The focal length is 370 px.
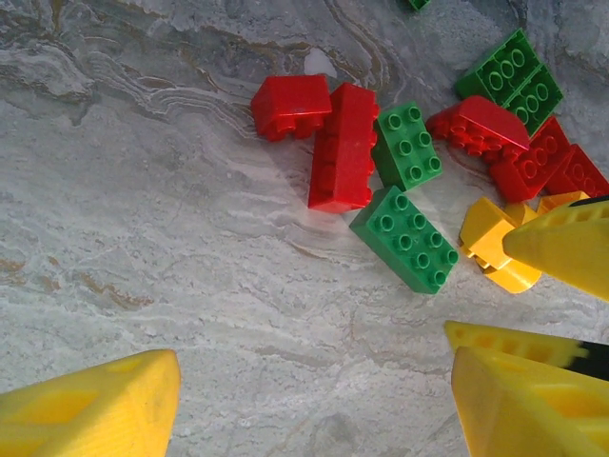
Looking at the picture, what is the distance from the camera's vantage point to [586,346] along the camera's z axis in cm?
12.2

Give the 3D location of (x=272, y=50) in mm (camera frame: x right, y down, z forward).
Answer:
(-21, -102, 212)

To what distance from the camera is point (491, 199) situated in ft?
0.895

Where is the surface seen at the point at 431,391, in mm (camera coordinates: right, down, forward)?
(79, 104, 238)

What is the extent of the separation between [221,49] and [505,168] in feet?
0.654

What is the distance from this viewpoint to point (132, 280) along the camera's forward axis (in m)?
0.175

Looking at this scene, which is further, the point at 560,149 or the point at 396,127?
the point at 560,149

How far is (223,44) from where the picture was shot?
201 millimetres

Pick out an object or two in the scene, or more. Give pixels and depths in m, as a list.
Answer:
- long red brick (342, 147): 0.189 m

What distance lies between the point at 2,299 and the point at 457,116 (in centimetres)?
25.0

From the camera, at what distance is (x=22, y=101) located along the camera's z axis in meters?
0.162

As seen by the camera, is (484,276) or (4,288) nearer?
(4,288)

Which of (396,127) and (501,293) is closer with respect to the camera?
(396,127)

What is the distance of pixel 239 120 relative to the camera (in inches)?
7.93

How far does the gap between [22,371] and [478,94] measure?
29.6cm

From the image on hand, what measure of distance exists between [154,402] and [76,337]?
109 millimetres

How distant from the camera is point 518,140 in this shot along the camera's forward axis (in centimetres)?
24.2

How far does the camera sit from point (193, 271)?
0.610 feet
